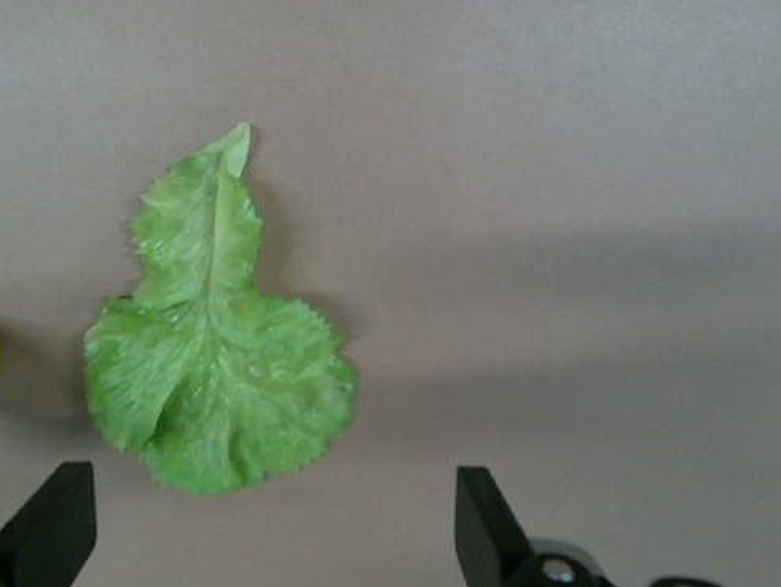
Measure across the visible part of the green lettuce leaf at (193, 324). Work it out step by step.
Real size ≈ 14.2 cm
Opposite edges: (142, 206), (260, 480)
Apparent size = sqrt((260 - 142)^2 + (480 - 206)^2) = 298 px
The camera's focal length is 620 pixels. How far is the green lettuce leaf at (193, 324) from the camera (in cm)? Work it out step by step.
Distance = focal length * real size / apparent size = 620 * 14.2 / 298 = 29.5 cm
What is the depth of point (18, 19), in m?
0.267
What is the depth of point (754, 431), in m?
0.309
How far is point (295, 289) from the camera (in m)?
0.290
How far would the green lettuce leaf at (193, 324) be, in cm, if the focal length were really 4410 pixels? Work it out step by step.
Distance = focal length * real size / apparent size = 4410 * 14.2 / 298 = 210.1 cm
